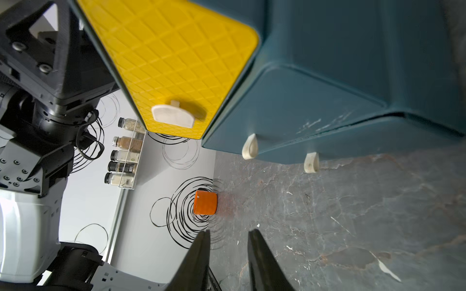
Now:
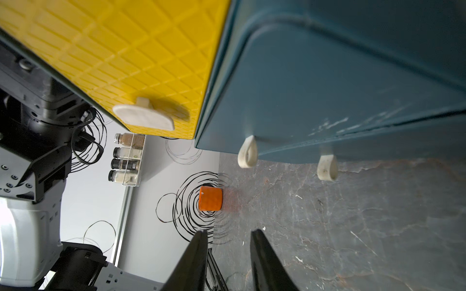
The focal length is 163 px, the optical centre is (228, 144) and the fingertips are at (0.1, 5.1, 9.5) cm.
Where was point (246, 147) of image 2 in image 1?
[249, 143]
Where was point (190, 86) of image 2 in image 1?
[215, 93]
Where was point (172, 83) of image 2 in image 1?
[203, 91]
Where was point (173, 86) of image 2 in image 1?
[203, 93]
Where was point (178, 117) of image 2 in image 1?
[196, 117]
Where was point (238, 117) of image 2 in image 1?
[244, 119]
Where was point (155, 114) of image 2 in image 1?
[184, 113]
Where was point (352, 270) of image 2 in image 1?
[332, 249]
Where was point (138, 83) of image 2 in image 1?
[178, 89]
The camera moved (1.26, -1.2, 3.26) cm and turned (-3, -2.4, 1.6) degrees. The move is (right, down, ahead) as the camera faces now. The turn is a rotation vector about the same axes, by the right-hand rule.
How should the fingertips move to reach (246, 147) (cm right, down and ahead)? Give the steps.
Same point in image 1: (249, 143)
Lens distortion: small
Corrected for the turn = (249, 143) rotated by (3, 2.4, -1.6) degrees = (256, 134)
Disparity in y = 134 - 147 = -13 px
Pixels from centre = 134 - 144 = -10 px
Depth = (focal length × move down - pixels from centre × move ahead) / disparity = (163 × (-1.2) - (-10) × 3.26) / (-13) = (-195.6 - (-32.6)) / (-13) = -163 / (-13) = 12.5 cm
Right of the camera = (x - centre x) × depth / focal length = (246 - 228) × 12.5 / 163 = 1.4 cm
Down from the camera = (y - centre y) × depth / focal length = (147 - 144) × 12.5 / 163 = 0.2 cm
From the fingertips = (right, down, depth) - fingertips = (1.4, 0.2, 12.5) - (0.1, 5.1, 9.5) = (1.3, -4.9, 3.0) cm
Between the fingers? no
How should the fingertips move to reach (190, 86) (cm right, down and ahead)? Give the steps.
Same point in image 1: (215, 93)
Lens distortion: small
Corrected for the turn = (215, 93) rotated by (3, 2.4, -1.6) degrees = (220, 84)
Disparity in x = 220 - 190 = 30 px
Pixels from centre = 220 - 228 = -8 px
Depth = (focal length × move right - pixels from centre × move ahead) / disparity = (163 × 1.26 - (-8) × 3.26) / 30 = (205.38 - (-26.08)) / 30 = 231.46 / 30 = 7.7 cm
Right of the camera = (x - centre x) × depth / focal length = (190 - 228) × 7.7 / 163 = -1.8 cm
Down from the camera = (y - centre y) × depth / focal length = (86 - 144) × 7.7 / 163 = -2.7 cm
From the fingertips = (right, down, depth) - fingertips = (-1.8, -2.7, 7.7) - (0.1, 5.1, 9.5) = (-1.9, -7.8, -1.8) cm
Between the fingers? no
